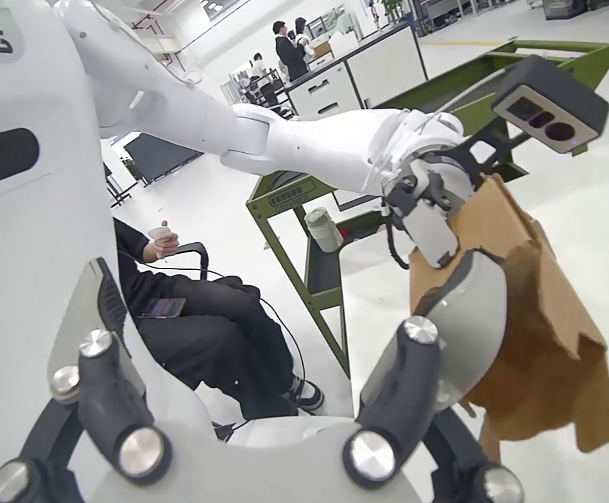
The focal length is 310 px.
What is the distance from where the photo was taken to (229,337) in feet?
2.56

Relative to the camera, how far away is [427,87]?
0.84 meters

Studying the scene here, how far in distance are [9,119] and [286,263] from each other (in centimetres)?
68.1

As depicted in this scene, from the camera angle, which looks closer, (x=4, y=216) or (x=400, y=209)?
(x=4, y=216)

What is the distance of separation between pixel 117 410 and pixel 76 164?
0.20 m

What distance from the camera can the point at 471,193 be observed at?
26.8 cm

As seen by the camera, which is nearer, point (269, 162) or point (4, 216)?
point (4, 216)

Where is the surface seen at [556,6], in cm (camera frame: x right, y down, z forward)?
(286.6, -275.5, 335.6)

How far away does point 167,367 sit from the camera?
2.569 feet

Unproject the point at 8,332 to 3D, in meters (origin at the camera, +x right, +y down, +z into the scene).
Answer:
(-0.176, 0.049, 0.157)

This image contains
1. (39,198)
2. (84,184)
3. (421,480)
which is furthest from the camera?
(421,480)

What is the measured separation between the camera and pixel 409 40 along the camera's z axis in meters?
1.61

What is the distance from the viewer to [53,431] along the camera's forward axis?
0.06 meters

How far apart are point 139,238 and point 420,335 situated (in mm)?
1125

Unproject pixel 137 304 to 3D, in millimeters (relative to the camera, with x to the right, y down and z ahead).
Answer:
(-530, 167, 902)

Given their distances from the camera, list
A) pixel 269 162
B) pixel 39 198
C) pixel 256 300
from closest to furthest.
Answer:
pixel 39 198 < pixel 269 162 < pixel 256 300

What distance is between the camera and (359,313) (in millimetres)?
556

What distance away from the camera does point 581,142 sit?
0.21 meters

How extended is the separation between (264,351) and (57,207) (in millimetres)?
814

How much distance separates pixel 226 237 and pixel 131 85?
243.8 centimetres

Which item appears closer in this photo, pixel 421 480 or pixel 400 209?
pixel 400 209

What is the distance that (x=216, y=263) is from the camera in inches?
93.68

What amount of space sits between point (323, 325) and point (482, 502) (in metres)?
0.86
